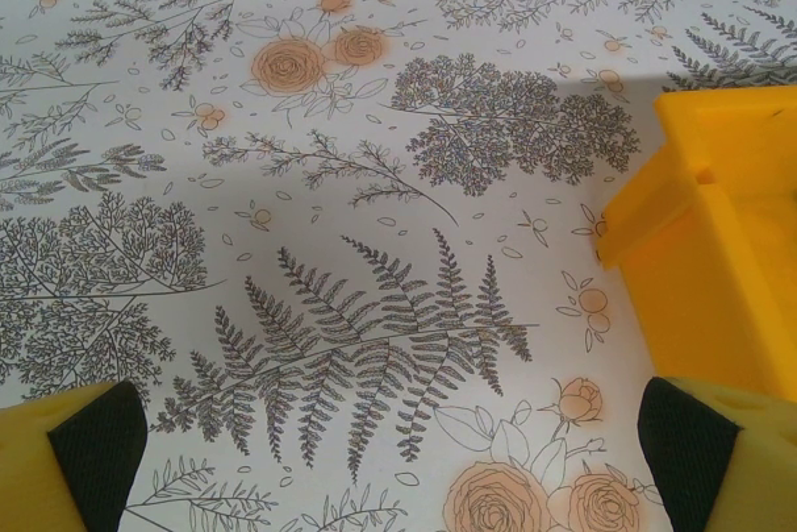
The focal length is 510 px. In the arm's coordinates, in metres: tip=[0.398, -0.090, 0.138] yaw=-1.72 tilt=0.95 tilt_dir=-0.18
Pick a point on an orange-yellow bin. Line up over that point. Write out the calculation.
Orange-yellow bin: pixel (725, 242)
Going straight down, the gripper lands at: (377, 451)
Offset right in the picture: about 0.104 m
Offset up in the picture: about 0.052 m
Picture right, in the arm's axes = (cos(yaw), sin(yaw)) = (cos(-1.72), sin(-1.72)) = (-0.149, -0.989)
Picture up, in the arm's axes = (-sin(yaw), cos(yaw)) = (0.989, -0.149)
Move = offset right * picture right + offset up * picture up = 0.104 * (-0.149, -0.989) + 0.052 * (0.989, -0.149) = (0.036, -0.111) m
Goal = tip + move = (0.398, -0.090) + (0.036, -0.111) = (0.434, -0.201) m
Length of the move = sqrt(0.036^2 + (-0.111)^2) = 0.117 m
Lined up already (within 0.02 m)? 0.117 >= 0.02, so no
